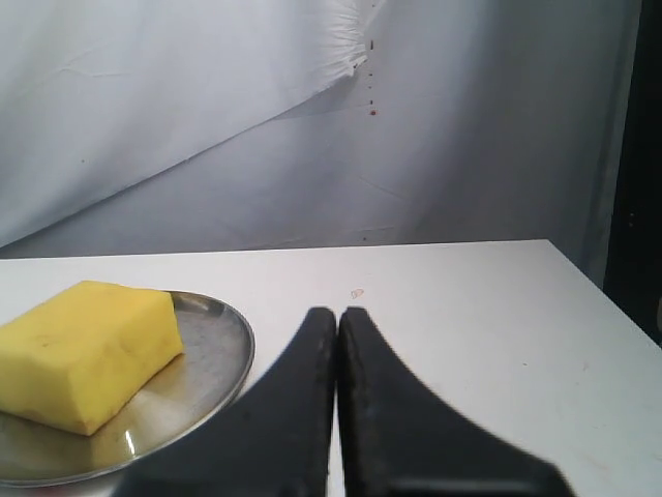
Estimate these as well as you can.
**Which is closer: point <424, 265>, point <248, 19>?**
Point <424, 265>

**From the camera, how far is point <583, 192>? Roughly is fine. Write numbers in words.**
Ninety centimetres

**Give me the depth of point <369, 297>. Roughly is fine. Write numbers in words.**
Fifty-seven centimetres

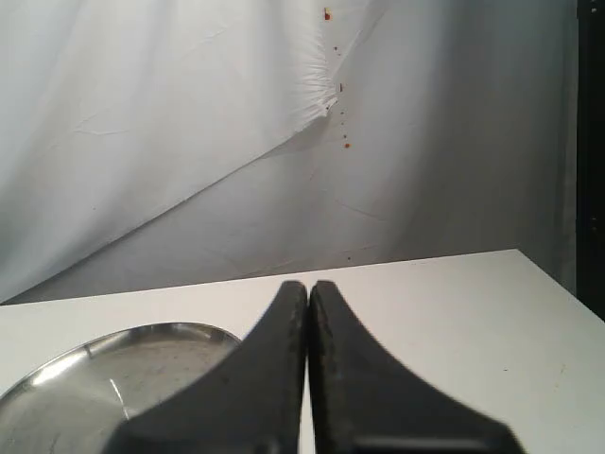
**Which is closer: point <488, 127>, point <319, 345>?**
Point <319, 345>

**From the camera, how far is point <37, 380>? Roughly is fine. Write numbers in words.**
Forty-nine centimetres

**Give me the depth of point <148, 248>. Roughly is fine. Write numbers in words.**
Ninety centimetres

